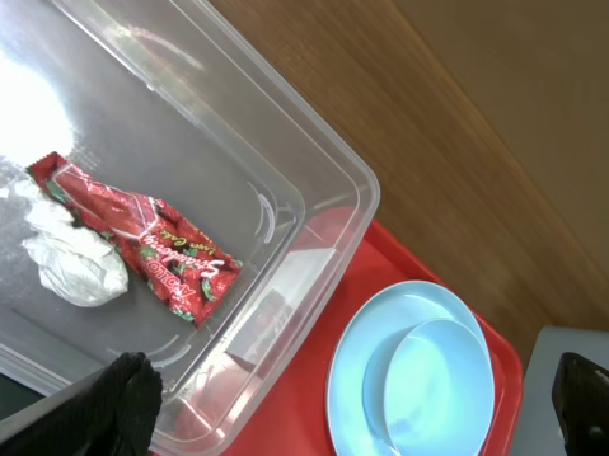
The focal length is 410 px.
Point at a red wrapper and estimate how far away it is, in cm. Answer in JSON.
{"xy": [187, 271], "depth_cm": 27.3}
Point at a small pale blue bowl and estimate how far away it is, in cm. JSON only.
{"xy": [427, 393], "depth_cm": 38.2}
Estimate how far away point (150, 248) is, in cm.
26.4
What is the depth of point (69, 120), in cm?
26.3
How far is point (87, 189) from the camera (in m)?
0.25
